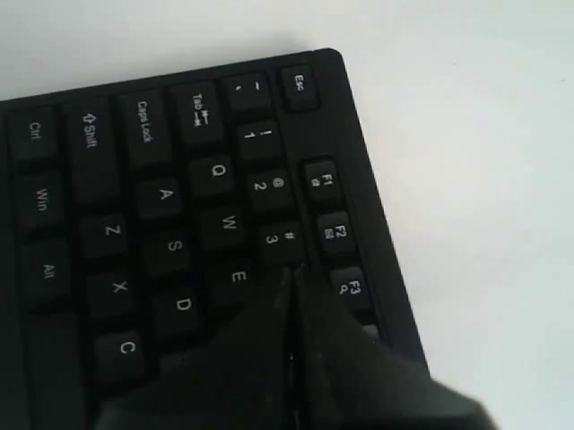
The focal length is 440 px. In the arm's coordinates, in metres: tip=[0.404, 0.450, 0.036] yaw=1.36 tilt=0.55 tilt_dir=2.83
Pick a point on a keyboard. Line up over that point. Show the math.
Keyboard: pixel (154, 193)
Where the gripper would land: (285, 314)
Error right in the image ≈ -0.045 m
Error up in the image ≈ 0.039 m
Image right, in the arm's axes = (cos(yaw), sin(yaw)) = (cos(1.36), sin(1.36)) = (0.209, 0.978)
Image up, in the arm's axes = (-sin(yaw), cos(yaw)) = (-0.978, 0.209)
Move = error right · image right + error up · image up = -0.045 · (0.209, 0.978) + 0.039 · (-0.978, 0.209) = (-0.048, -0.036) m
Goal = tip + move = (0.404, 0.450) + (-0.048, -0.036) = (0.356, 0.414) m
Length of the move = √((-0.048)² + (-0.036)²) = 0.060 m
Already lined up (within 0.02 m)? 0.060 ≥ 0.02, so no
